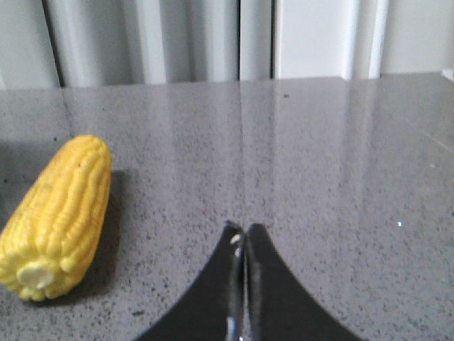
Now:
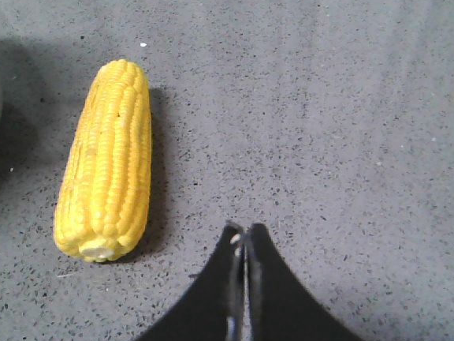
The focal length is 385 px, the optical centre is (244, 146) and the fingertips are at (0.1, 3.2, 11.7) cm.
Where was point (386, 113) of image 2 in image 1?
[331, 183]
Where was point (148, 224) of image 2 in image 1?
[95, 271]
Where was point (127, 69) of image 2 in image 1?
[93, 140]
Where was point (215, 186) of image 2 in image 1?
[169, 239]
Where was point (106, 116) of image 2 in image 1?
[68, 165]
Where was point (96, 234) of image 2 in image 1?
[39, 254]
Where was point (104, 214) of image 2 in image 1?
[51, 231]
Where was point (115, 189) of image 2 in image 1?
[65, 213]
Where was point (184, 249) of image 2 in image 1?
[130, 291]
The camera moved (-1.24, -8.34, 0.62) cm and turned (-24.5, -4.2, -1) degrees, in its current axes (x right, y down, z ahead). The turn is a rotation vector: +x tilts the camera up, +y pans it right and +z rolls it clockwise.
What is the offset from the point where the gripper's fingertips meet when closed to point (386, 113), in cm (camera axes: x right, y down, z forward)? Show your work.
Match in image 1: (331, 183)
Lens distortion: small
With the camera's turn undone = (331, 183) rotated by (24.5, 4.2, 1) degrees = (368, 14)
Shift in y = 14 - 113 = -99 px
Pixels from centre = 14 - 146 = -132 px
Depth = (focal length * move down - pixels from centre * move ahead) / shift = (385 * (-8.34) - (-132) * 0.62) / (-99) = (-3210.9 - (-81.84)) / (-99) = -3129.06 / (-99) = 31.6 cm
Right of the camera = (x - centre x) * depth / focal length = (386 - 244) * 31.6 / 385 = 11.7 cm
Down from the camera = (y - centre y) * depth / focal length = (113 - 146) * 31.6 / 385 = -2.7 cm
From the fingertips = (right, down, depth) - fingertips = (11.7, -2.7, 31.6) - (0.1, 3.2, 11.7) = (11.6, -5.9, 19.9) cm
Would closing now pinch that exact spot? no
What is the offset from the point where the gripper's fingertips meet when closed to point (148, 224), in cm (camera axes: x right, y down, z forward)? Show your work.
Match in image 1: (95, 271)
Lens distortion: small
With the camera's turn undone = (95, 271) rotated by (24.5, 4.2, 1) degrees = (132, 99)
Shift in y = 99 - 224 = -125 px
Pixels from centre = 99 - 146 = -47 px
Depth = (focal length * move down - pixels from centre * move ahead) / shift = (385 * (-8.34) - (-47) * 0.62) / (-125) = (-3210.9 - (-29.14)) / (-125) = -3181.76 / (-125) = 25.5 cm
Right of the camera = (x - centre x) * depth / focal length = (148 - 244) * 25.5 / 385 = -6.4 cm
Down from the camera = (y - centre y) * depth / focal length = (224 - 146) * 25.5 / 385 = 5.2 cm
From the fingertips = (right, down, depth) - fingertips = (-6.4, 5.2, 25.5) - (0.1, 3.2, 11.7) = (-6.5, 2.0, 13.8) cm
Would closing now pinch that exact spot? no
